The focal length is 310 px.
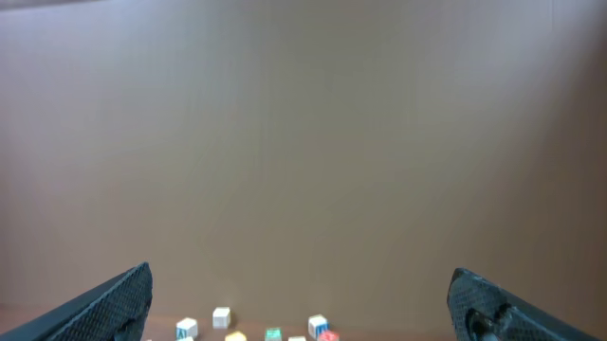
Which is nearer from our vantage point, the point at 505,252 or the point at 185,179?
the point at 505,252

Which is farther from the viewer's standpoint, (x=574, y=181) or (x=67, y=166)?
(x=67, y=166)

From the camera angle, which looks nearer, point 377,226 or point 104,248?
point 377,226

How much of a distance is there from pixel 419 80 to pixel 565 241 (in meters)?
0.392

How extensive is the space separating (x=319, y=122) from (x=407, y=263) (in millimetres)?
331

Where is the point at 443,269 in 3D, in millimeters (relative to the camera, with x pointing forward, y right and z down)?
(592, 276, 194)

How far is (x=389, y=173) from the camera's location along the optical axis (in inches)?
23.78

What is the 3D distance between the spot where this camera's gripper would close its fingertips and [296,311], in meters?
0.618

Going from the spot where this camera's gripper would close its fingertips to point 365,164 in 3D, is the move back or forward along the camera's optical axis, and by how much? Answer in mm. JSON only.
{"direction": "forward", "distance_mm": 517}

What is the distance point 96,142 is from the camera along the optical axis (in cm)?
72.8

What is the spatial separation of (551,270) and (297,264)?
47.5 cm

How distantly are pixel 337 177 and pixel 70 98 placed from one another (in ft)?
2.193

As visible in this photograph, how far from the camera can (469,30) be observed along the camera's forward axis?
56.6cm

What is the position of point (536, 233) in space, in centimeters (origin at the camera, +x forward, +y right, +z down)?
(55.9, 43.3, 11.8)

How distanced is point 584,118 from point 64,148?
1100 millimetres

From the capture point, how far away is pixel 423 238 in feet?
1.959

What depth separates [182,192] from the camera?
690mm

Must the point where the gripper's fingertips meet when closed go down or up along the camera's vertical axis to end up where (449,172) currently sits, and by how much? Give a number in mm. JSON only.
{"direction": "up", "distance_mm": 28}

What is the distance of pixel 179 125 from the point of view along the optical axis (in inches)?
26.95

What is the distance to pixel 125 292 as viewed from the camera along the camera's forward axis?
0.263 ft

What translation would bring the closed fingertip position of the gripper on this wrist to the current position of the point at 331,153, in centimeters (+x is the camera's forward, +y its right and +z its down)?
(52.9, 6.3, -6.6)

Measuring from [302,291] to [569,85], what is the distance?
2.078 feet

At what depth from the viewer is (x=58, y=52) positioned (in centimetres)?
73.9

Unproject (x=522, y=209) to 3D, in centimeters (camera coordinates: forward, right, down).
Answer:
(56.2, 40.9, 7.5)

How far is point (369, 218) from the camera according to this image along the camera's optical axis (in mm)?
615
